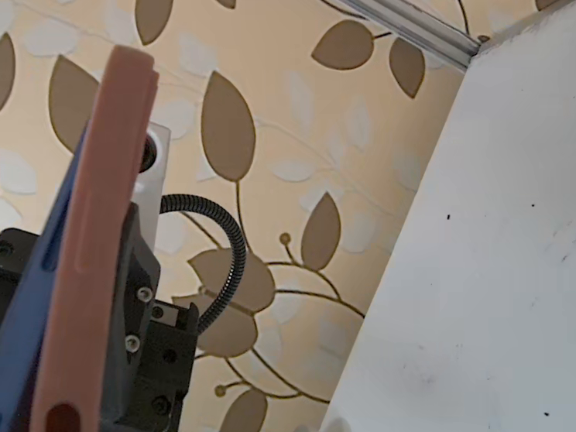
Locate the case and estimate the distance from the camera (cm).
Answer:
(84, 336), 8.5 cm

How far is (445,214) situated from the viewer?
657 mm

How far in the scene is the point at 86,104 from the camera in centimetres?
72.7

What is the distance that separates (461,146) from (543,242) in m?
0.241

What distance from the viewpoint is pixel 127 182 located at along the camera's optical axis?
10.4cm

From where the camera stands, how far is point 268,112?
78.8 centimetres

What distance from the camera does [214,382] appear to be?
0.764 metres

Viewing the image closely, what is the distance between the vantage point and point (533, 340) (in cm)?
43.3

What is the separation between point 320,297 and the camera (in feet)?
2.631

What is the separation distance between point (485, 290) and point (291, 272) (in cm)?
32.9

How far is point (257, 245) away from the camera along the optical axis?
781 mm

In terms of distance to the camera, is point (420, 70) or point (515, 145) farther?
point (420, 70)

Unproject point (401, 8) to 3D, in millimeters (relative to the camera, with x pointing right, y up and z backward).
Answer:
(164, 288, -805)

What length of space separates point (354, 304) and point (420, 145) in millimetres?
254

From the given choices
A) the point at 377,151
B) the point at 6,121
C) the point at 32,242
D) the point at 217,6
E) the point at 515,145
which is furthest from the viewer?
the point at 377,151

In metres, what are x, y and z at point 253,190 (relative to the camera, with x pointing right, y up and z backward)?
(-0.055, 0.036, -0.781)

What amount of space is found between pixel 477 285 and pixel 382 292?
0.657 ft
